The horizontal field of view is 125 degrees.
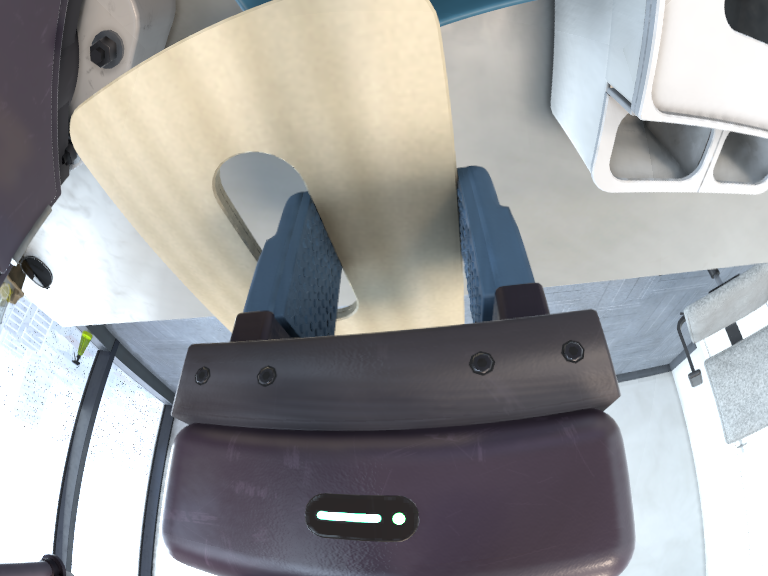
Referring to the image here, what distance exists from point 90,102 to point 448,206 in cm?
12.7

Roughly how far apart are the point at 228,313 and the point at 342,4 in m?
0.153

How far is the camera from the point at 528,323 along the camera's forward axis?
64 mm

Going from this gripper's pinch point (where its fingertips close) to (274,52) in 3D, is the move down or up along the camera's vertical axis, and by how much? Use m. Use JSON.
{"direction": "up", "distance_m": 0.034}

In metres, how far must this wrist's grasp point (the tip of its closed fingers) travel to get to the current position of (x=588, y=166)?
0.127

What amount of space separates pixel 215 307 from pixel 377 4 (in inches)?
6.11

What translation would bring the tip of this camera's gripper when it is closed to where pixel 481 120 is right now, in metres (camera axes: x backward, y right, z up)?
(-0.099, 0.067, 0.094)

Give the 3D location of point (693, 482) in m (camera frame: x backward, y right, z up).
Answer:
(-1.886, 2.687, -1.689)

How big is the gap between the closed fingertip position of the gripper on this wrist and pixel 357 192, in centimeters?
2.2

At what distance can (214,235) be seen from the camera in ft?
0.415

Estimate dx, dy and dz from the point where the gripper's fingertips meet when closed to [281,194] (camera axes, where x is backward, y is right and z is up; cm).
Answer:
(-15.7, -9.1, 5.4)

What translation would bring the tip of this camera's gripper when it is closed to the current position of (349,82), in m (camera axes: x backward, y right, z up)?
(0.048, -0.012, 0.027)

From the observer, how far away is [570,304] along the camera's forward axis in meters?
1.752

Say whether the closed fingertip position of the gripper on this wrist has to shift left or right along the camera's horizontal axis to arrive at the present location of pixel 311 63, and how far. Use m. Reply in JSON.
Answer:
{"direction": "left", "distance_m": 0.022}

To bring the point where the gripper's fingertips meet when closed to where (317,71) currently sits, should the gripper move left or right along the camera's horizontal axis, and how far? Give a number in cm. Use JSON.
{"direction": "left", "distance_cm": 2.0}

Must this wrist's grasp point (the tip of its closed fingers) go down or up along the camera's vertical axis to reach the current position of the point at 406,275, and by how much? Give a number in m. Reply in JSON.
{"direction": "down", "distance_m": 0.021}

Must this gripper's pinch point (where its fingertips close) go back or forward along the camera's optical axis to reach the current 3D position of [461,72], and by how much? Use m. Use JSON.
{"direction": "forward", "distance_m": 0.070}

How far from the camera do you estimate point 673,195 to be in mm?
260

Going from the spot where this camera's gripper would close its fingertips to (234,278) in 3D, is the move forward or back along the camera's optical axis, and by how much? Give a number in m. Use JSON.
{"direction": "forward", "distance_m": 0.020}

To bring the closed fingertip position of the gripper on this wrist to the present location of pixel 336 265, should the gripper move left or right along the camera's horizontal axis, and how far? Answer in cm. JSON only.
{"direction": "left", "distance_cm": 2.2}
